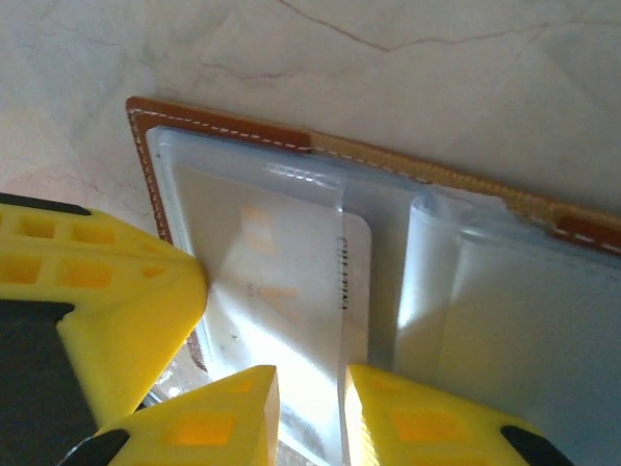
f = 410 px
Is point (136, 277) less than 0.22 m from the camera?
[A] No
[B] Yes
B

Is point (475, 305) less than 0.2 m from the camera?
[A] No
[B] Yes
B

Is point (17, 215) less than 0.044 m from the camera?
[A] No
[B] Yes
A

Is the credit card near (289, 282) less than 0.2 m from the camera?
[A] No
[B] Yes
B

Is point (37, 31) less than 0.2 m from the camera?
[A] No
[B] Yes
B

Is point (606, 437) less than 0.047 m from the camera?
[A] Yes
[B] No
B

